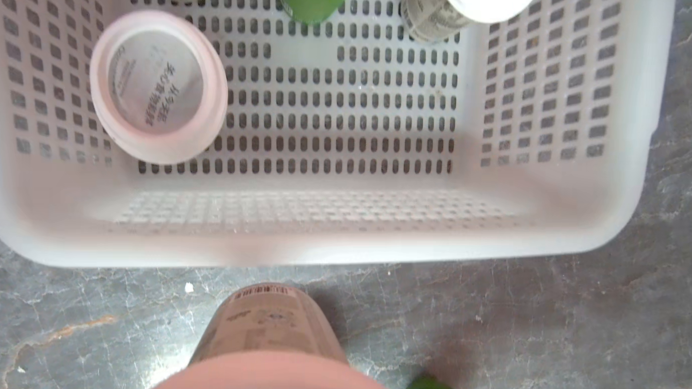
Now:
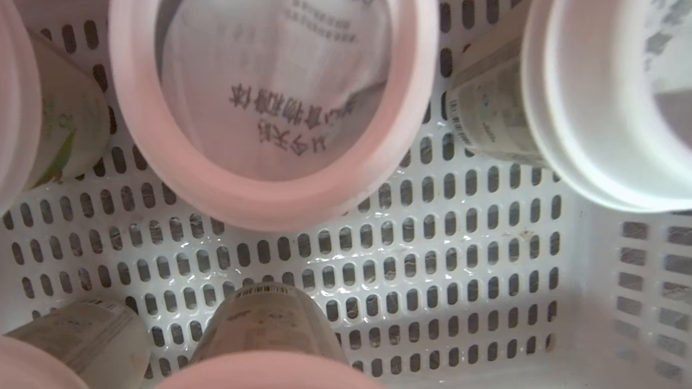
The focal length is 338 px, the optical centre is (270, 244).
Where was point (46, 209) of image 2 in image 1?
hidden
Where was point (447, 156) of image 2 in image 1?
[399, 37]
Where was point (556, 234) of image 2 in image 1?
[454, 97]
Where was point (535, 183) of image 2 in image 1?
[444, 63]
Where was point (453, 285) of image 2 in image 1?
[396, 117]
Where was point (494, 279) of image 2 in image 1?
[420, 118]
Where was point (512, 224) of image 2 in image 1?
[431, 85]
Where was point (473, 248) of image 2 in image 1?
[409, 96]
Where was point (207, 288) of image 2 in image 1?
[254, 92]
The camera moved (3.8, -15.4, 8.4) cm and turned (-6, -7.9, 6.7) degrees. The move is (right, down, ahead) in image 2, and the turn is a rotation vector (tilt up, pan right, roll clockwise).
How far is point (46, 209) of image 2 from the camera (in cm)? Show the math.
In image 1: hidden, so can't triangulate
Estimated depth ≈ 15.5 cm
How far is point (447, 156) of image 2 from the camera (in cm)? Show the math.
In image 1: (399, 37)
Lens distortion: small, but non-square pixels can throw off triangulation
Estimated depth ≈ 14.9 cm
